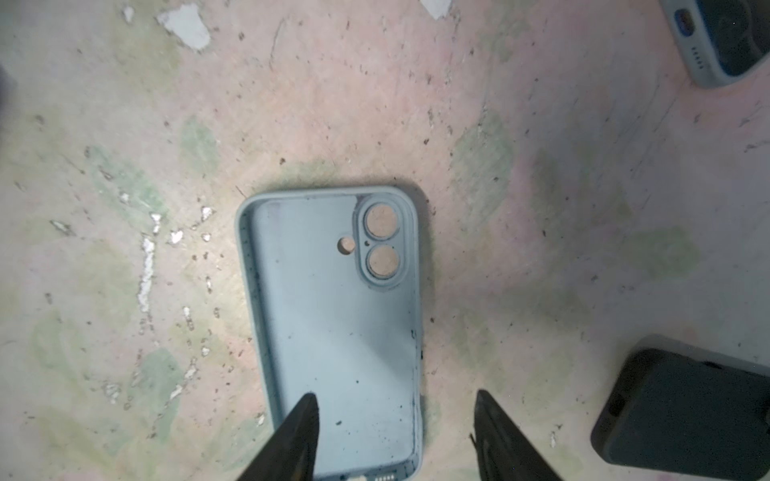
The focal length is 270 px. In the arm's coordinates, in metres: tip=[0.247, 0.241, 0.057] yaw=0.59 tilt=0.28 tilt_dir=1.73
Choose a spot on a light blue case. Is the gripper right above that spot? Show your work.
Light blue case: at (335, 319)
Where the gripper would land: (377, 338)
Offset right in the image ≈ -0.020 m
Offset up in the image ≈ 0.011 m
Image right, in the arm's axes = (cos(yaw), sin(yaw)) = (cos(0.59), sin(0.59)) = (0.831, 0.556)
Image up, in the arm's axes = (-sin(yaw), cos(yaw)) = (-0.556, 0.831)
Move = offset right × image right + offset up × image up = -0.020 × (0.831, 0.556) + 0.011 × (-0.556, 0.831) = (-0.023, -0.002) m
Target = tip + move = (0.247, 0.241) + (-0.023, -0.002) = (0.224, 0.239) m
Length of the move = √((-0.023)² + (-0.002)²) = 0.023 m
Lined up (within 0.02 m)? 0.023 ≥ 0.02, so no
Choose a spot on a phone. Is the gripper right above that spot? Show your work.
Phone: at (707, 27)
Where the gripper would land: (377, 338)
Offset right in the image ≈ 0.146 m
Offset up in the image ≈ 0.136 m
Image right, in the arm's axes = (cos(yaw), sin(yaw)) = (cos(0.59), sin(0.59)) = (0.831, 0.556)
Image up, in the arm's axes = (-sin(yaw), cos(yaw)) = (-0.556, 0.831)
Move = offset right × image right + offset up × image up = 0.146 × (0.831, 0.556) + 0.136 × (-0.556, 0.831) = (0.046, 0.194) m
Target = tip + move = (0.247, 0.241) + (0.046, 0.194) = (0.293, 0.435) m
Length of the move = √(0.046² + 0.194²) = 0.199 m
Lined up (within 0.02 m)? 0.199 ≥ 0.02, so no
